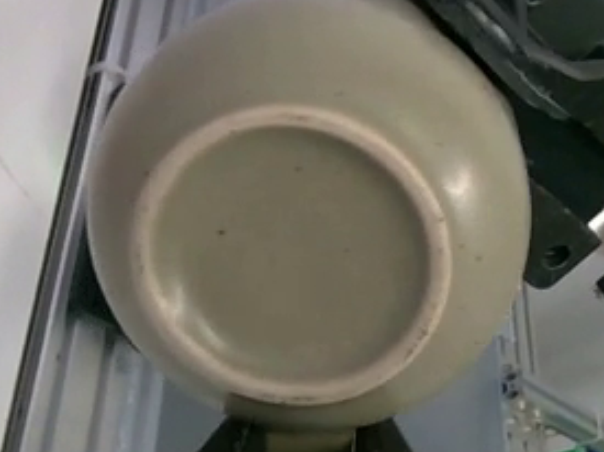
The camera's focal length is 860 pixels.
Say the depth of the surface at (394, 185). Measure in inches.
Approximately 4.2 in.
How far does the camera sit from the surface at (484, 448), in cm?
I'd say 82.0 cm.
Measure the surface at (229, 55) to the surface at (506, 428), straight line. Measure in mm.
approx 816 mm
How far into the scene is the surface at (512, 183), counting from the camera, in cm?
Maybe 11.7 cm.
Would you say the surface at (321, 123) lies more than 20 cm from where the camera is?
no
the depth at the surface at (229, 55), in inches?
I'd estimate 4.3 in.
